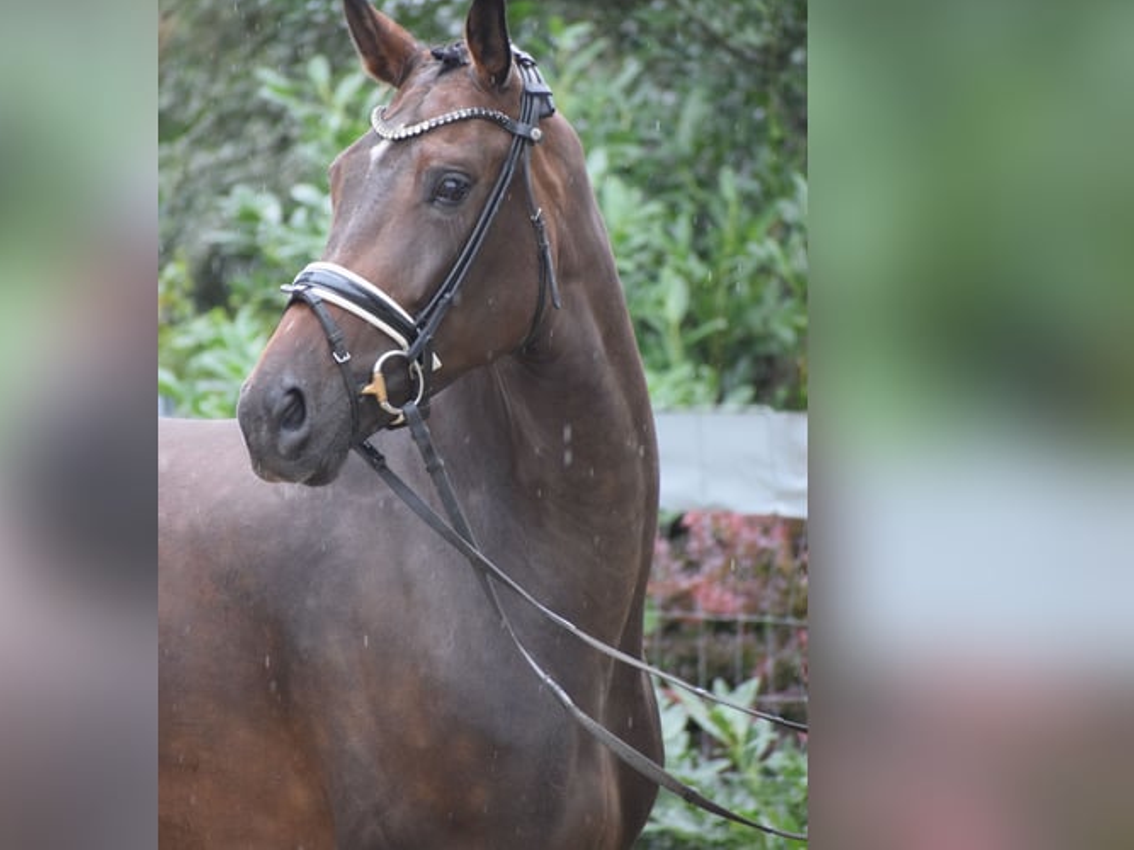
I'd like to know the width of the bridle at pixel 413,408. Roughly is fine.
=> 32 cm.
how far away is the bridle at pixel 413,408 from the camera in this shot
Roughly is fine.
=> 293 cm.
